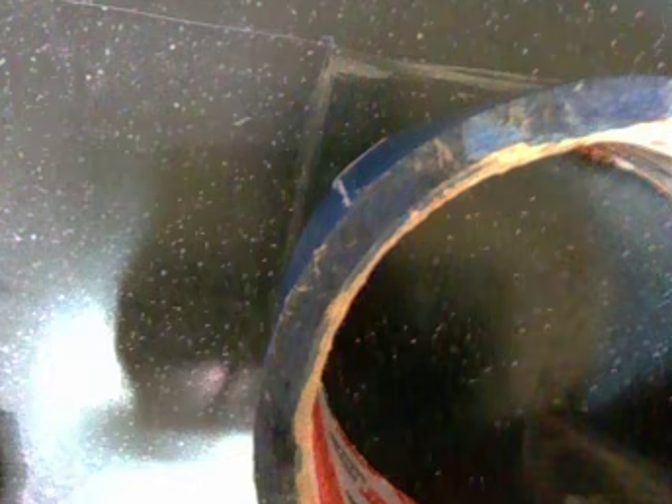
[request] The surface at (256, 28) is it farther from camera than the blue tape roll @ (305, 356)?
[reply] Yep.
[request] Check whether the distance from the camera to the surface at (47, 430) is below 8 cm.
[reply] Nope.
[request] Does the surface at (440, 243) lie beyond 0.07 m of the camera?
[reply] Yep.
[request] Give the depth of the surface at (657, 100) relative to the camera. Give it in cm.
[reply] About 6.7 cm.
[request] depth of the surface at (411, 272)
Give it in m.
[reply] About 0.120 m.
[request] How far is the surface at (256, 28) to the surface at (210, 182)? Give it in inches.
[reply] About 1.2 in.
